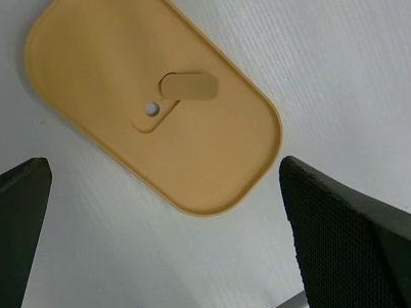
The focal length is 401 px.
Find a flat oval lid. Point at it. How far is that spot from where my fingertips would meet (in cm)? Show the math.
Where the fingertips would meet: at (161, 168), depth ≈ 14.9 cm
Flat oval lid: at (153, 89), depth ≈ 27.1 cm
Ahead = object depth - fingertip depth = 27.1 - 14.9 = 12.2 cm
Right of the fingertips ≈ -0.4 cm
Down from the fingertips ≈ -3.7 cm
Distance = √(ahead² + right² + down²) = √(12.2² + (-0.4)² + (-3.7)²) = 12.8 cm
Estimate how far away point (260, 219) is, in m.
0.308
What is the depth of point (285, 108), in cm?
29.6
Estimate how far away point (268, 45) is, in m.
0.285
